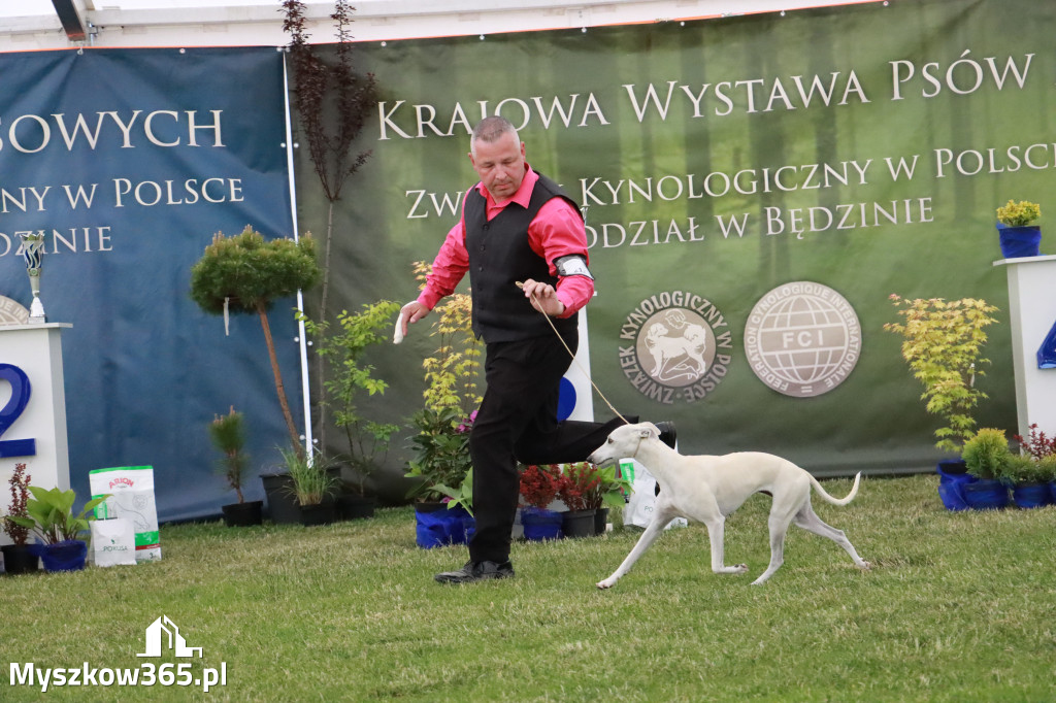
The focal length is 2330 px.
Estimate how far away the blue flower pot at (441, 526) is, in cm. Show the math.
Opposite edges: (415, 526), (474, 526)
Physical size ≈ 30.1 cm
Size in the image = 474 - 415 = 59 px
Distance from the camera = focal length · physical size / size in the image = 2330 · 30.1 / 59 = 1188.7 cm
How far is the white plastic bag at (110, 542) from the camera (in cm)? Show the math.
Opposite edges: (111, 518), (111, 566)
Physical size ≈ 25.0 cm
Size in the image = 566 - 518 = 48 px
Distance from the camera = focal length · physical size / size in the image = 2330 · 25.0 / 48 = 1213.5 cm
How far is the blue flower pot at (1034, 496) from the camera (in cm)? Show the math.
Opposite edges: (1012, 498), (1051, 494)
Physical size ≈ 19.4 cm
Size in the image = √((1051 - 1012)² + (498 - 494)²) = 39 px
Distance from the camera = focal length · physical size / size in the image = 2330 · 19.4 / 39 = 1159.0 cm
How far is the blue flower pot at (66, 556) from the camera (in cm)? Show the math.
Opposite edges: (40, 556), (86, 553)
Physical size ≈ 24.3 cm
Size in the image = √((86 - 40)² + (556 - 553)²) = 46 px
Distance from the camera = focal length · physical size / size in the image = 2330 · 24.3 / 46 = 1230.8 cm
